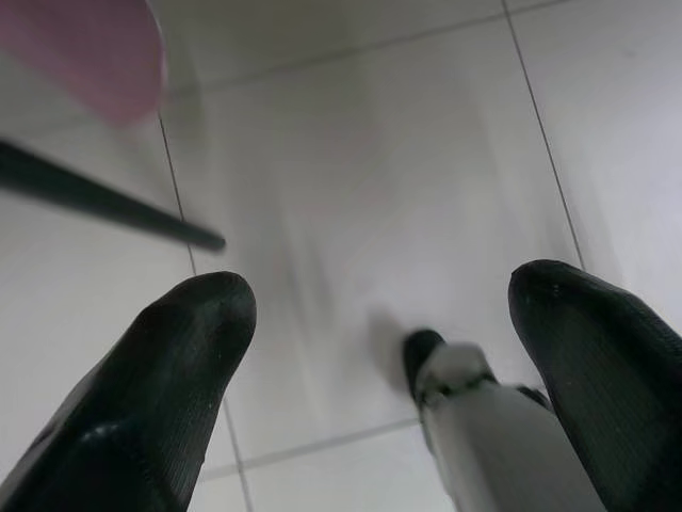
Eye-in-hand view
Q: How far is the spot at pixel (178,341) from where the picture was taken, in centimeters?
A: ~6.8 cm
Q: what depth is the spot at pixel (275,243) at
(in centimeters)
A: ~64.4 cm
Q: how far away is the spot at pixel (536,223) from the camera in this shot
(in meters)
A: ~0.631 m
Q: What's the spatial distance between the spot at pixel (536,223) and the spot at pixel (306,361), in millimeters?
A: ~391 mm
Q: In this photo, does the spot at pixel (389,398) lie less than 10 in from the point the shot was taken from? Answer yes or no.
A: no
